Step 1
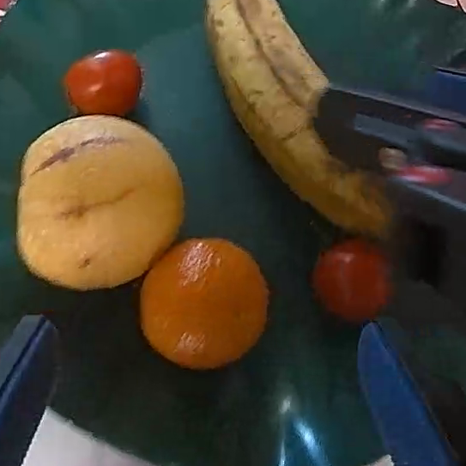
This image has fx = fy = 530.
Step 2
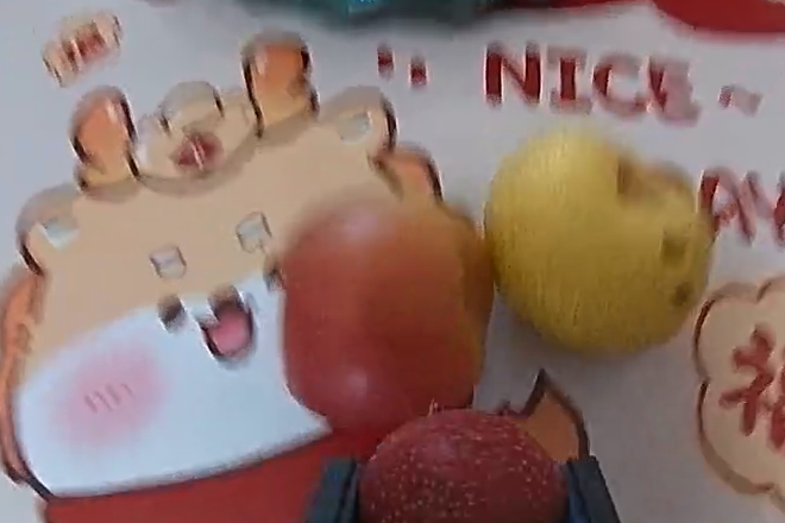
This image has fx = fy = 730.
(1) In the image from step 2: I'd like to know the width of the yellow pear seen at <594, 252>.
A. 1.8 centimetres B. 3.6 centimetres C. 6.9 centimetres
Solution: C
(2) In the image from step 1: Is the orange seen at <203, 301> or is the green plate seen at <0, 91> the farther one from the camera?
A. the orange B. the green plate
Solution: B
